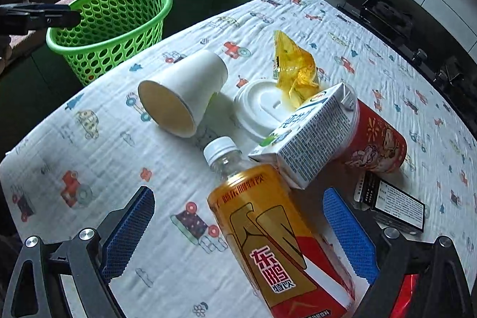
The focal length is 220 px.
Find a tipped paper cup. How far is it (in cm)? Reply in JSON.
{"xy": [184, 91], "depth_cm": 19.2}
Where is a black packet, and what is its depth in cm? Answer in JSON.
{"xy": [396, 206], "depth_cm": 20.6}
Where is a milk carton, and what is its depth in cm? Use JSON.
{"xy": [310, 142], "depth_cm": 17.2}
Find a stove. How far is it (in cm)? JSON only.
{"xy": [381, 16], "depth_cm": 59.1}
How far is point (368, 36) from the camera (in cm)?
46.1
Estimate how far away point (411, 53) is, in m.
0.537
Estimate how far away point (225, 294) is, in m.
0.159
